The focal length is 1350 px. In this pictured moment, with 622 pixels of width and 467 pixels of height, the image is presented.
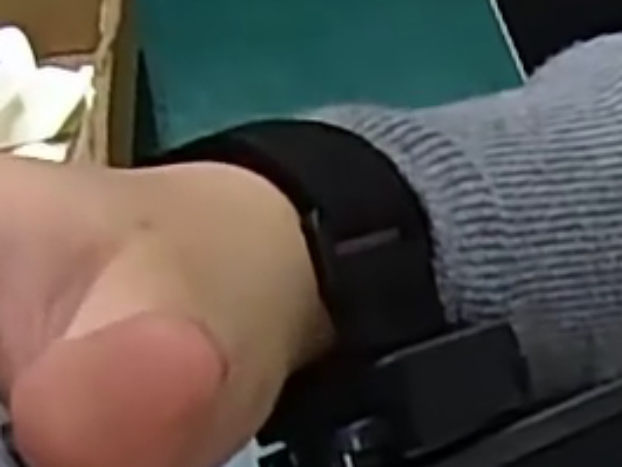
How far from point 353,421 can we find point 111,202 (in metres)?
0.05

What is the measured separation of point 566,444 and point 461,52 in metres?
0.71

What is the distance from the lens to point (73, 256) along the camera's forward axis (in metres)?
0.17

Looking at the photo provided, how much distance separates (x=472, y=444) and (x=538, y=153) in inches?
2.65

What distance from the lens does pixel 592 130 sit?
10.57 inches

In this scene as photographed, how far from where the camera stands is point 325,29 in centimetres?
88.7

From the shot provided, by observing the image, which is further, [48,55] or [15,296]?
[48,55]

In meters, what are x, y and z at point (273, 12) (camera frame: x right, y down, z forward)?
(-0.024, -0.144, 0.873)

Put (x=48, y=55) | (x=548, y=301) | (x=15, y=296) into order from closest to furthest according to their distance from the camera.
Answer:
(x=15, y=296) < (x=548, y=301) < (x=48, y=55)

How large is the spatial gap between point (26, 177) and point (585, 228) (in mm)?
120

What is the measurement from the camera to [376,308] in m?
0.22

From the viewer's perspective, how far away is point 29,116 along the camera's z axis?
381 mm

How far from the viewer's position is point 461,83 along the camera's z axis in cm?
91.8

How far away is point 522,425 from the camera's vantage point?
8.67 inches

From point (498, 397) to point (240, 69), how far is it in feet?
2.21

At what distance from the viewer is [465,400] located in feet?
0.71

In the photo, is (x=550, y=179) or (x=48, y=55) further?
(x=48, y=55)

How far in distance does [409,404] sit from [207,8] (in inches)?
26.69

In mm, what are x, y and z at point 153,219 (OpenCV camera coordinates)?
(-21, -2, 183)

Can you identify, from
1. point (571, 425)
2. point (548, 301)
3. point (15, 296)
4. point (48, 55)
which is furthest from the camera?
point (48, 55)

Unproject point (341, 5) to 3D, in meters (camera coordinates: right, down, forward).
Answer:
(0.020, -0.151, 0.889)

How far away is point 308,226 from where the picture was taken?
0.22 metres

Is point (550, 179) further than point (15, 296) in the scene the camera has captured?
Yes
